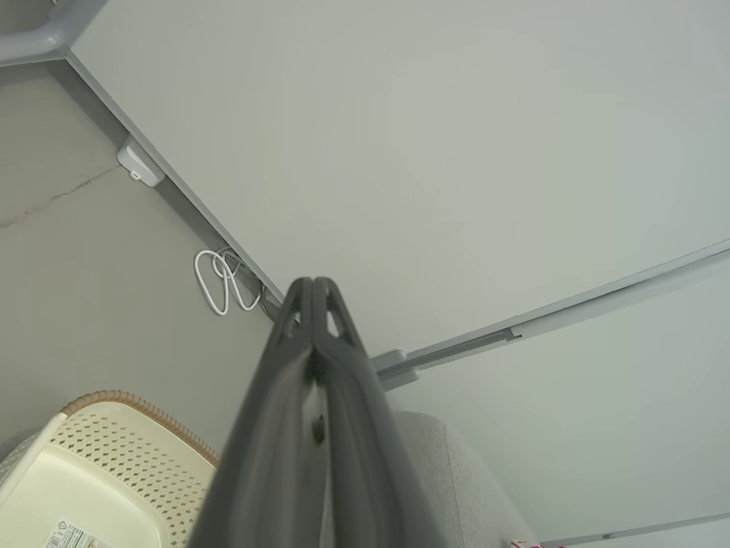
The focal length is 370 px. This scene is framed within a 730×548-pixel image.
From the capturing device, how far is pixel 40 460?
14.75 inches

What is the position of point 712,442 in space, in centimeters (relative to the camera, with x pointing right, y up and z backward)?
(93.8, -45.5, -106.2)

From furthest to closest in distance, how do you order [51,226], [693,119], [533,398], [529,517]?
[529,517] → [533,398] → [693,119] → [51,226]

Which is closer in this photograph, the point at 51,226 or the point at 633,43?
the point at 51,226

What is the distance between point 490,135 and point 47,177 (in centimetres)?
72.4

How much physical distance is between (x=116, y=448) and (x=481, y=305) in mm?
726

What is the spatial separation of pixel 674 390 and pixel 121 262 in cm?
125.7

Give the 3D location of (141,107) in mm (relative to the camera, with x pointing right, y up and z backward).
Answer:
(-402, 302, -616)

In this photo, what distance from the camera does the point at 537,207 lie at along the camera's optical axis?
72.1 centimetres

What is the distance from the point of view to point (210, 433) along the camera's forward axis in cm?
61.5

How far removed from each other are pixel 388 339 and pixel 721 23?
0.80 metres

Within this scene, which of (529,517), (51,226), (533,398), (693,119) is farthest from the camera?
(529,517)

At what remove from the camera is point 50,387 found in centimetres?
42.0

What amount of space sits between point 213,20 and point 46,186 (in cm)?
37.0

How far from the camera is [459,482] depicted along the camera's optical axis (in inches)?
23.70

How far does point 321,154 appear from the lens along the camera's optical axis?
0.67 m

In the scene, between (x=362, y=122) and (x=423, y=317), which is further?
(x=423, y=317)

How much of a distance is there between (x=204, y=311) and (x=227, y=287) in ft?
0.34

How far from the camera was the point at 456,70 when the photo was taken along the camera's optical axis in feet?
1.93

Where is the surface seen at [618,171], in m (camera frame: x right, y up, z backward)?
(0.440, 0.179, -0.678)

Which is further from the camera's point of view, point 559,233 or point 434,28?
point 559,233

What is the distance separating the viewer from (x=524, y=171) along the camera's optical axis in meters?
0.68

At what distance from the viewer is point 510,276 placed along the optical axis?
812mm
